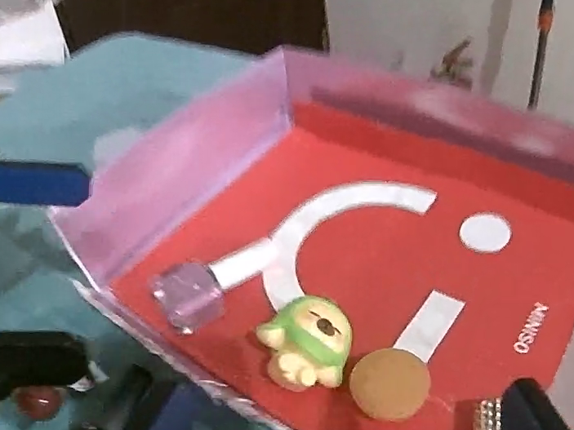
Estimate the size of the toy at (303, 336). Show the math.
Actual span ≈ 4.5 cm
Edges: (301, 296), (306, 388)
Span in the image = √((306 − 301)² + (388 − 296)²) = 92 px
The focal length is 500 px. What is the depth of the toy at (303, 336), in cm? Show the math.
Depth = focal length × actual span / span in the image = 500 × 4.5 / 92 = 24.5 cm
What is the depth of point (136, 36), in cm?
61.3
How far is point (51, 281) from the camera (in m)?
0.31
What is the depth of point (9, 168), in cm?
16.5
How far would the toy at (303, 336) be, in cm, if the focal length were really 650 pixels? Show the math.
Depth = focal length × actual span / span in the image = 650 × 4.5 / 92 = 31.8 cm
